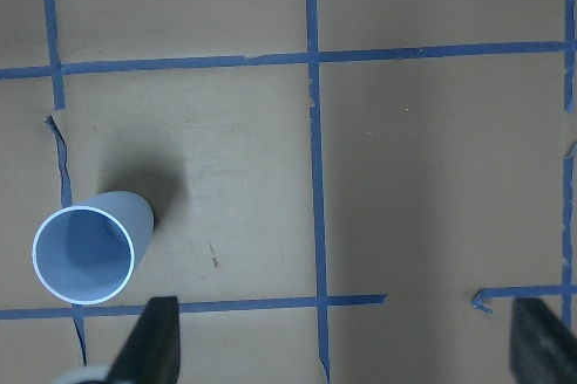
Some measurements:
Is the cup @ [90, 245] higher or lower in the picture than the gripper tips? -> higher
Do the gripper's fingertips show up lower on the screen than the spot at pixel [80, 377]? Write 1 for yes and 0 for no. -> 0
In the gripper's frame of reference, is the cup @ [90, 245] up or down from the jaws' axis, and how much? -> down by 10.1 cm
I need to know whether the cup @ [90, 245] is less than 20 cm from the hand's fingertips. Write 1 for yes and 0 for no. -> 0
